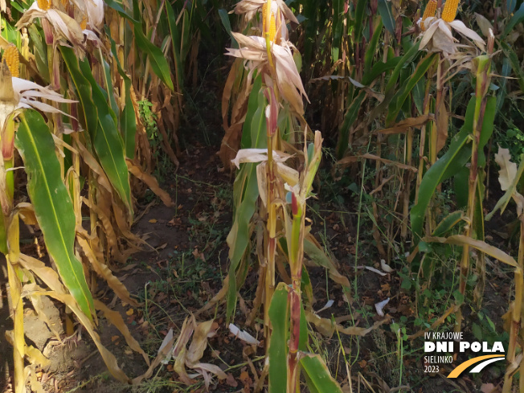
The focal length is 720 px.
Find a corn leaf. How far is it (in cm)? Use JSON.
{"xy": [245, 192], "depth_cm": 219.7}
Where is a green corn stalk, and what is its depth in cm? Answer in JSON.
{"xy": [474, 163], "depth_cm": 223.5}
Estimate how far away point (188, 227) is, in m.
3.25
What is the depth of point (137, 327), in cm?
269.7
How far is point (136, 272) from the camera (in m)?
2.96
